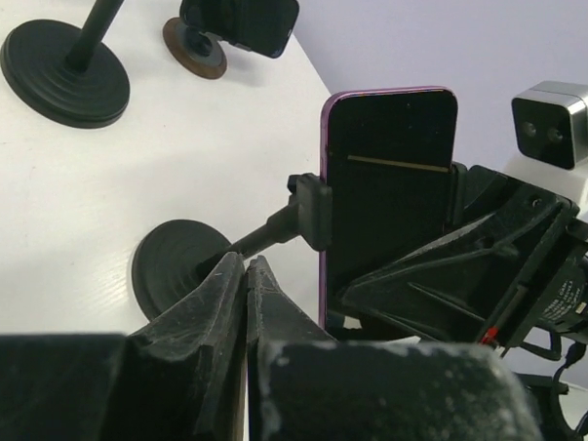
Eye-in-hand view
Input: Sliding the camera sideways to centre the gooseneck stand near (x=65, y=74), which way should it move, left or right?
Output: Left
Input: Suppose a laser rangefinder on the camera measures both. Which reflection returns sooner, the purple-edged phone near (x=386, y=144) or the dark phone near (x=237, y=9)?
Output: The purple-edged phone
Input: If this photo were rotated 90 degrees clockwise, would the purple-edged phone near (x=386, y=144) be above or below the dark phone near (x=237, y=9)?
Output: Below
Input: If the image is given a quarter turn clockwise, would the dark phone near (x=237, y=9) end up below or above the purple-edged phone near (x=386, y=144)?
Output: Above
